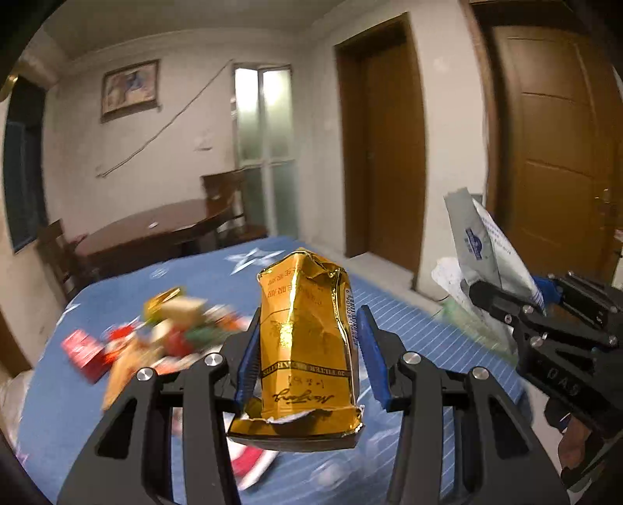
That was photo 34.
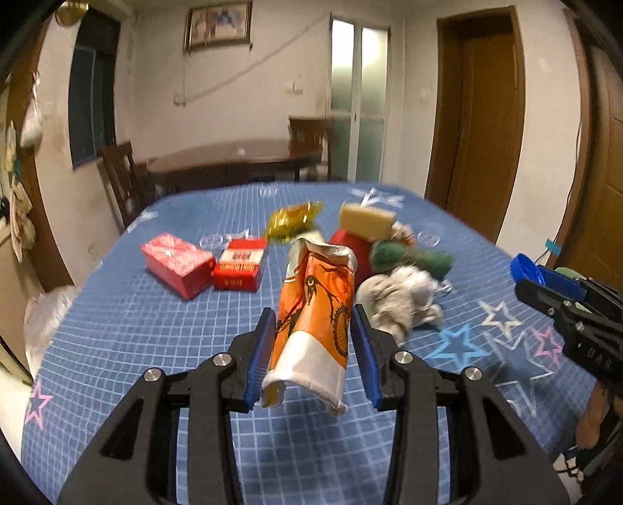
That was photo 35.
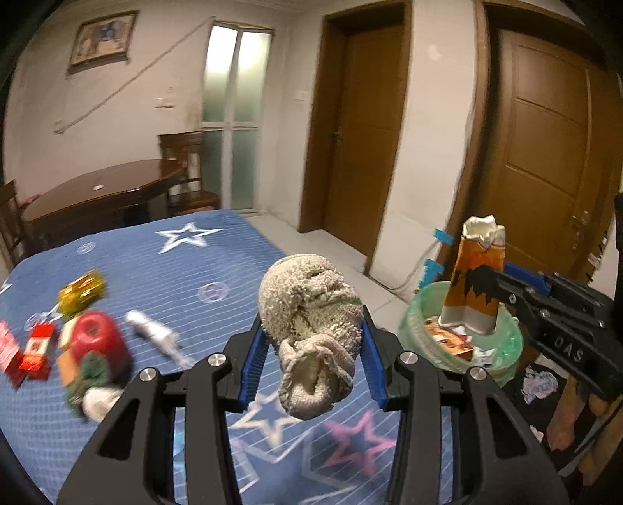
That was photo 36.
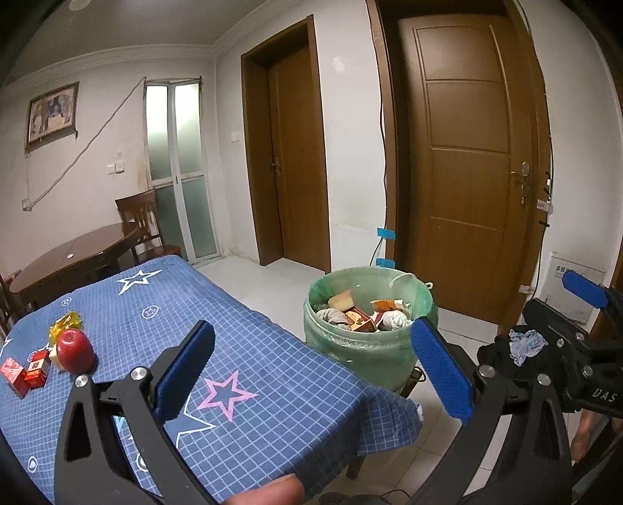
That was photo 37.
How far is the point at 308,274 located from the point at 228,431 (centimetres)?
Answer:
192.3
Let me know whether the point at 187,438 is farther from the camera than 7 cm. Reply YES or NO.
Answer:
YES
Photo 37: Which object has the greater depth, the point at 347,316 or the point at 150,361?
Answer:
point at 347,316
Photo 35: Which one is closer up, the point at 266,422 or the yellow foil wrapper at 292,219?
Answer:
point at 266,422
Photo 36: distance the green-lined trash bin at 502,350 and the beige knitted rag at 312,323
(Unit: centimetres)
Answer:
45.8
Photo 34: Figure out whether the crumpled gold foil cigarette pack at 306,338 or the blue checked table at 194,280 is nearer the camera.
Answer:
crumpled gold foil cigarette pack
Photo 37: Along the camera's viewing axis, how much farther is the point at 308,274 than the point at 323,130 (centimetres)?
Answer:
71.1
